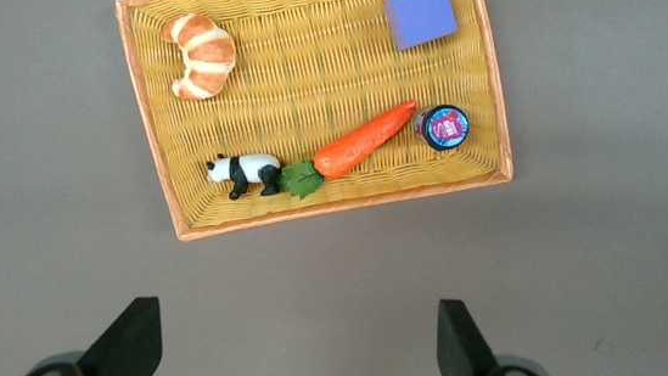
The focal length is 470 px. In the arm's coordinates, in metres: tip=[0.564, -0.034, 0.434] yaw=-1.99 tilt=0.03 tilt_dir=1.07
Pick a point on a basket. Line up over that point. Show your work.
Basket: at (320, 67)
Where the gripper would land: (329, 172)
Gap right in the image ≈ -0.010 m
Gap up in the image ≈ 0.127 m
Image right, in the arm's axes = (cos(yaw), sin(yaw)) = (cos(-1.99), sin(-1.99)) = (-0.407, -0.913)
Image up, in the arm's axes = (-sin(yaw), cos(yaw)) = (0.913, -0.407)
Move = gap right × image right + gap up × image up = -0.010 × (-0.407, -0.913) + 0.127 × (0.913, -0.407) = (0.120, -0.043) m
Target = tip + move = (0.564, -0.034) + (0.120, -0.043) = (0.684, -0.077) m
Length of the move = √(0.120² + (-0.043)²) = 0.127 m
Lined up before the move (within 0.02 m)? 0.127 ≥ 0.02, so no
